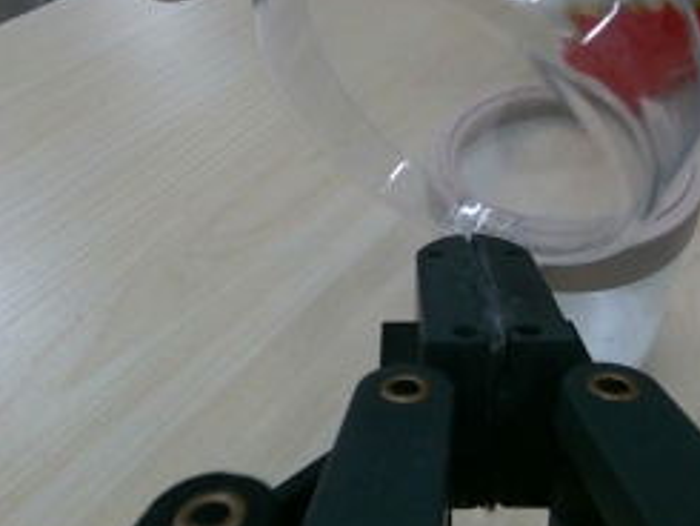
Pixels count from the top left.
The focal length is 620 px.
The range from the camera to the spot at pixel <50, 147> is 383 millimetres.
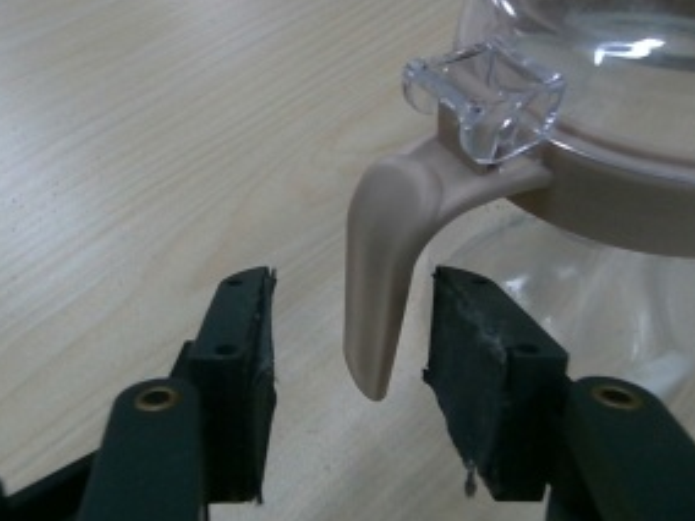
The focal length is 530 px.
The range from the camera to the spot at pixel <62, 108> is 270 millimetres.
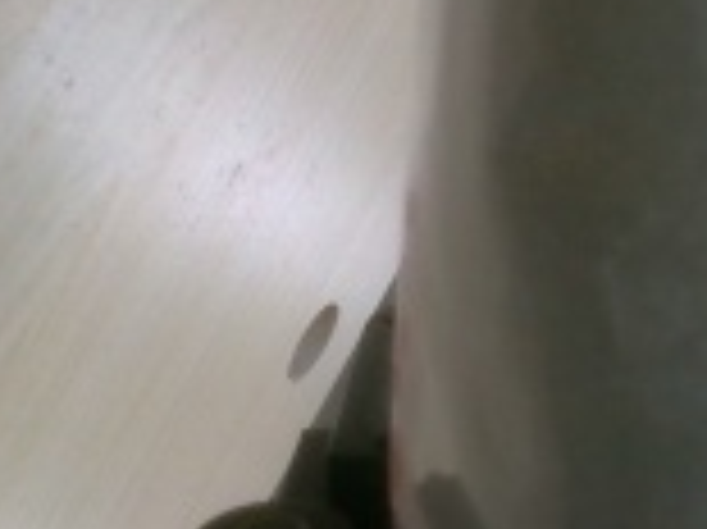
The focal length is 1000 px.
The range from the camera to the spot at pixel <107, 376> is 393 millimetres.
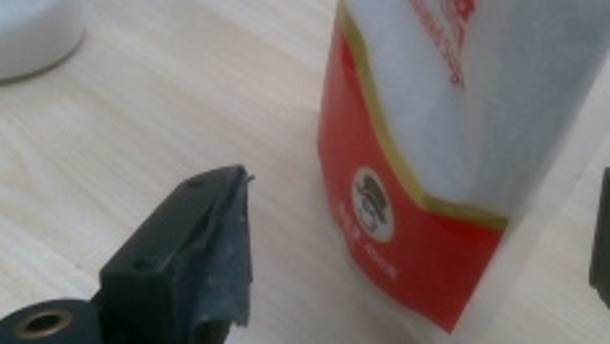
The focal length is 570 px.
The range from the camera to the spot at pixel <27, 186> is 206 millimetres.
